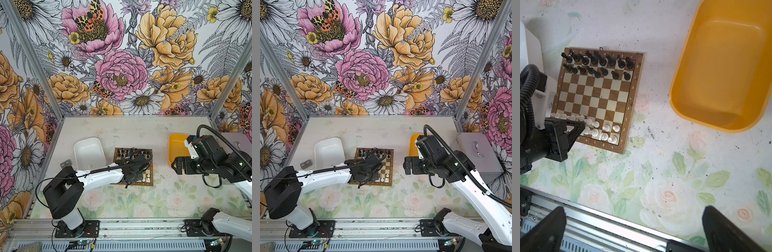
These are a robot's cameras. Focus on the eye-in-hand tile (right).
- How much reach is still needed along the approach axis to get level with the yellow tray at pixel [731, 65]? Give it in cm.
- Roughly 27.5 centimeters
- how to center the jaws on the yellow tray at pixel [731, 65]? left or right, up or down, how much
Give it in cm.
- Right by 21.6 centimeters, then up by 7.2 centimeters
